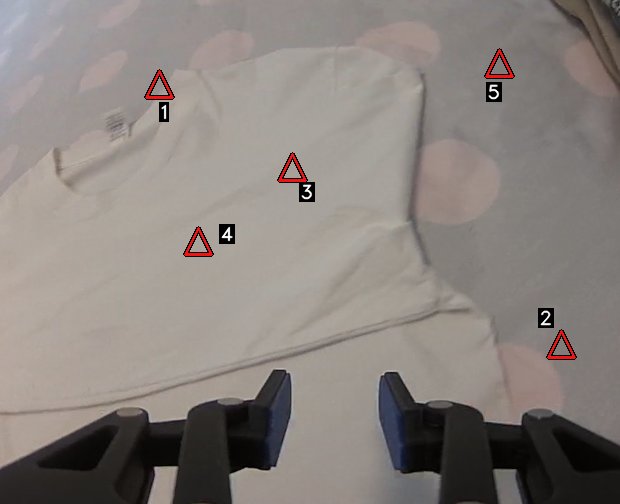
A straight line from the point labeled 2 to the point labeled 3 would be 0.23 metres long.
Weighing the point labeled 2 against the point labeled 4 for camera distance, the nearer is the point labeled 2.
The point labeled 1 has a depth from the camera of 0.47 metres.
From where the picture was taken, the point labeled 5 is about 0.34 metres away.
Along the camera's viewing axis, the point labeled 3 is 0.35 metres out.
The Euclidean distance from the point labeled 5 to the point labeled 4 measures 0.29 metres.
